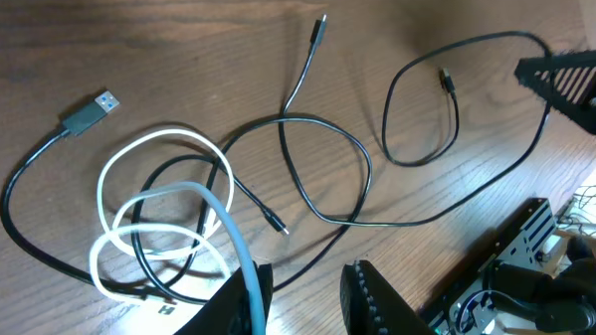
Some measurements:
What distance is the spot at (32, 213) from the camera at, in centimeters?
~23.0 centimeters.
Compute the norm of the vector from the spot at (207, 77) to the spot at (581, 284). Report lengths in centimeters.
~42.8 centimeters.
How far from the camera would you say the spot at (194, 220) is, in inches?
~11.0 inches.
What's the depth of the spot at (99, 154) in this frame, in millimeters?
~249 millimeters.
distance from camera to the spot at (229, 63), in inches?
~11.7 inches.
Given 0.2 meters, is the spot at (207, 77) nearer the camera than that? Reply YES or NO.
NO.
